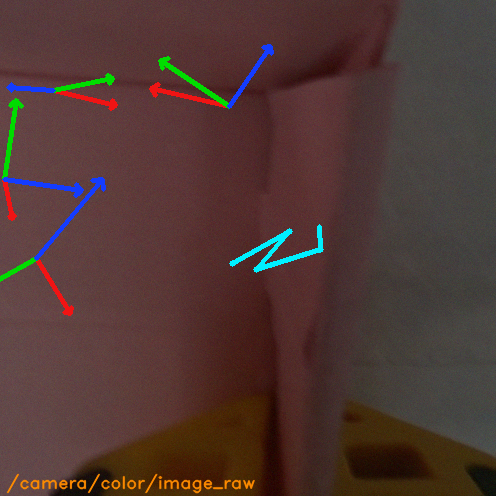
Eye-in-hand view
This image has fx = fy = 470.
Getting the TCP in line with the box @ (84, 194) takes 35 millimeters to the left and 45 millimeters up.
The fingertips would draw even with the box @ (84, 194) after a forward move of 7 millimeters.
